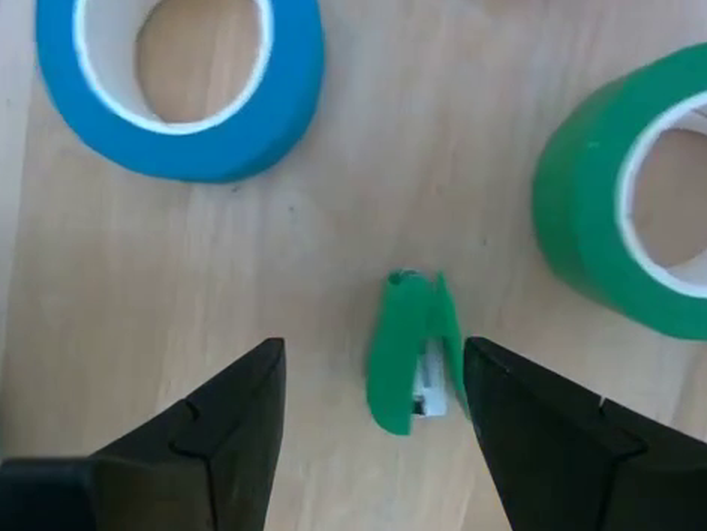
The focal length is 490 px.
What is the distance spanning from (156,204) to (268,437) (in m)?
0.075

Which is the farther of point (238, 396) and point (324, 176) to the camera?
point (324, 176)

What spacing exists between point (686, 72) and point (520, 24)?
0.132 feet

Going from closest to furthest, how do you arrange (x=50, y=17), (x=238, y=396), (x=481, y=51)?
(x=238, y=396)
(x=50, y=17)
(x=481, y=51)

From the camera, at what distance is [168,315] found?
13.3 centimetres

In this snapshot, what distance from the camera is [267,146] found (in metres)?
0.104

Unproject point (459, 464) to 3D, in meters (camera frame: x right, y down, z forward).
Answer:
(0.029, 0.055, 0.136)

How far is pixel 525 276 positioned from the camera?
130 mm

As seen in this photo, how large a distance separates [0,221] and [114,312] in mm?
41

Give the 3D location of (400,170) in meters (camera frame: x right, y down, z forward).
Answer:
(0.012, -0.025, 0.127)

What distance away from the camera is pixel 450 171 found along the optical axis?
0.417 ft

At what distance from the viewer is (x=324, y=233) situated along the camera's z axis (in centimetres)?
12.9

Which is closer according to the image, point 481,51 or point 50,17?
point 50,17

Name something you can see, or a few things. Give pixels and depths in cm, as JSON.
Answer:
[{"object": "blue tape", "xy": [181, 62], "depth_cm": 12.5}, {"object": "green tape", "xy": [676, 191], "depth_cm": 12.7}, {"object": "small green claw-like staple remover", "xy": [412, 354], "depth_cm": 11.6}]

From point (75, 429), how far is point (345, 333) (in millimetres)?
85

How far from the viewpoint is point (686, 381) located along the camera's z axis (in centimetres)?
13.3

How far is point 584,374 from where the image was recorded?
0.133 metres

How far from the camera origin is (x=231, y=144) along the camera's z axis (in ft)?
0.337
